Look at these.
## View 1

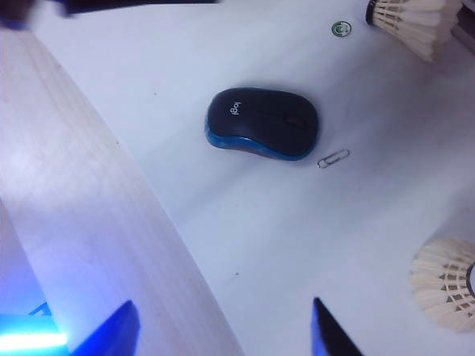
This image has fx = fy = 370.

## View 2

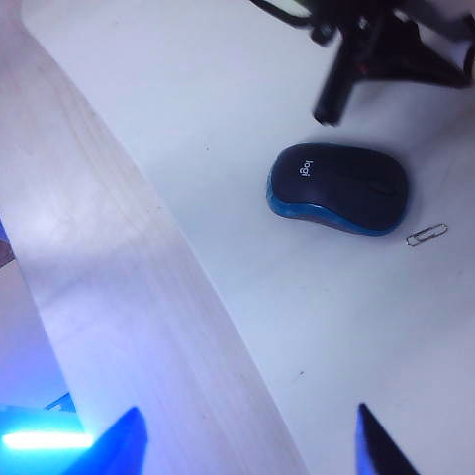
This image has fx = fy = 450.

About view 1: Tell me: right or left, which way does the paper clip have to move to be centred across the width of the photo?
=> Left
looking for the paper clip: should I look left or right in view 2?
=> Right
